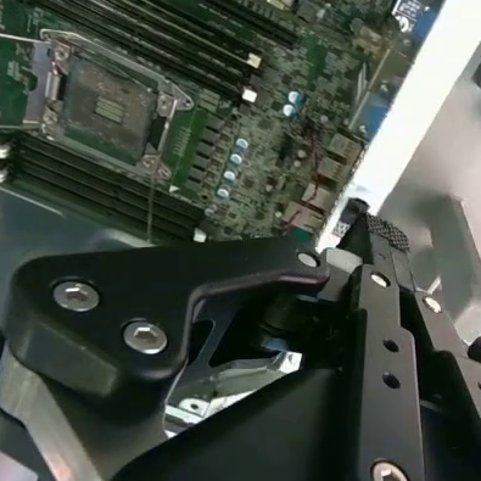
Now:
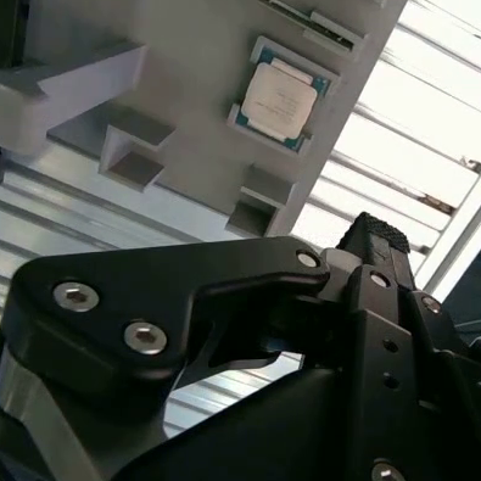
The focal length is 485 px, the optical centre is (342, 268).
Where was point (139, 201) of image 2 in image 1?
hidden
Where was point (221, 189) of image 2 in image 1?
out of view
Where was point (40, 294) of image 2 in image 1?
on the gripper
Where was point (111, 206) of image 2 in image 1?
hidden
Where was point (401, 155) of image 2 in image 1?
out of view
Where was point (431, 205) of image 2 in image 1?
out of view
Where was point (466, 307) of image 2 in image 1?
out of view
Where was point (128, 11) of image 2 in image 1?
[455, 175]
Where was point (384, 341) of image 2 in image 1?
on the gripper
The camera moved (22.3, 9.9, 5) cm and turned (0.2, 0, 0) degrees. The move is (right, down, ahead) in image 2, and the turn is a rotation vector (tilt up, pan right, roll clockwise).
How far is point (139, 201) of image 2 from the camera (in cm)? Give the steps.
In image 1: hidden, so can't triangulate
Estimated depth ≈ 38.8 cm
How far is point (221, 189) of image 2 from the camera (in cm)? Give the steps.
In image 1: out of view, so can't triangulate
Estimated depth ≈ 37.3 cm
